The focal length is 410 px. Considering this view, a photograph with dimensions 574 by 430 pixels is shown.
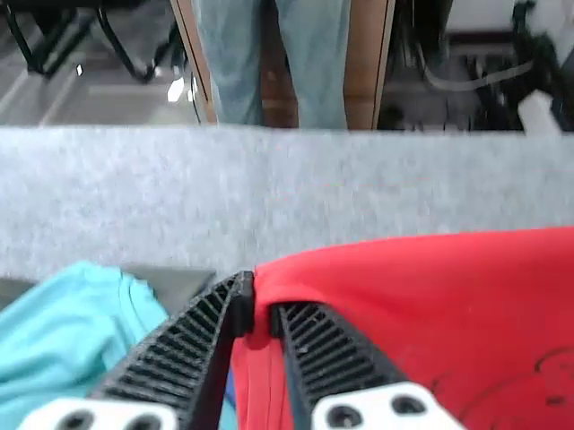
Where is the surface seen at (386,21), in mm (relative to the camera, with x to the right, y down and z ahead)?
(284, -499, 1073)

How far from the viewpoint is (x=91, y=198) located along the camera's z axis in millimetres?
389

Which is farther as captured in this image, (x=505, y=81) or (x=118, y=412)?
(x=505, y=81)

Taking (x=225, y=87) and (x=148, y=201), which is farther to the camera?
(x=225, y=87)

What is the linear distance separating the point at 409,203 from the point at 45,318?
29.4 centimetres

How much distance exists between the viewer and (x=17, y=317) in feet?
0.940

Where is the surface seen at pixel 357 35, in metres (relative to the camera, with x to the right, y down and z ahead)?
(0.219, -0.484, 1.125)

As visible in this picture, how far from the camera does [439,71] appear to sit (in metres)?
1.524

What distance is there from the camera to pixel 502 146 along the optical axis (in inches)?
15.18

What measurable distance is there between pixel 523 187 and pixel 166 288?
1.026ft

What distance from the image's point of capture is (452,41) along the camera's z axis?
1.514 metres

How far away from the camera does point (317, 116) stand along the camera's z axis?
105.4 cm

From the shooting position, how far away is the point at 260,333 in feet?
0.408

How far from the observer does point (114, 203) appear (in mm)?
384

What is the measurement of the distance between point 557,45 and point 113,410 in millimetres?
1555

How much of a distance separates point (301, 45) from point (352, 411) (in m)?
0.940

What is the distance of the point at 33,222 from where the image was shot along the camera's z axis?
378mm

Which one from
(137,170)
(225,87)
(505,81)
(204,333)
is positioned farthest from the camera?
(505,81)

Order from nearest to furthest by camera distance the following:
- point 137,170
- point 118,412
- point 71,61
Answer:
point 118,412
point 137,170
point 71,61

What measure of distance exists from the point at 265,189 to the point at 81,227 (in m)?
0.170

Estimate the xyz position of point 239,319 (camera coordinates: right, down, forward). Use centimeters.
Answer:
(-1.1, 3.1, 11.7)

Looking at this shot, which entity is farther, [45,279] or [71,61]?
[71,61]

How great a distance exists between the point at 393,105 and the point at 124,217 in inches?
50.19
